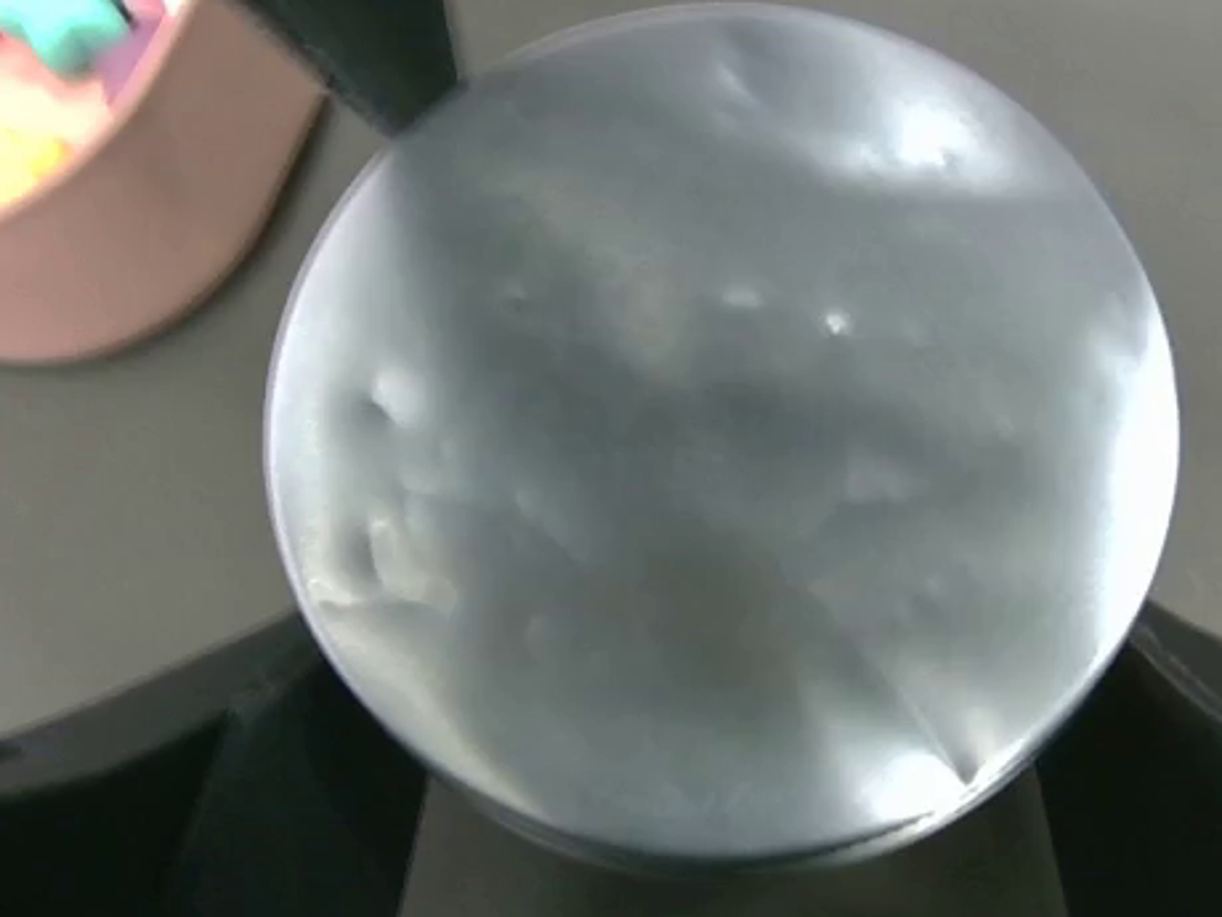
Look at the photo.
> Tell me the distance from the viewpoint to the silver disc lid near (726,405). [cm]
About 9.0 cm.
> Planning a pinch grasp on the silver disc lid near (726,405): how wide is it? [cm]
Somewhere near 7.9 cm.
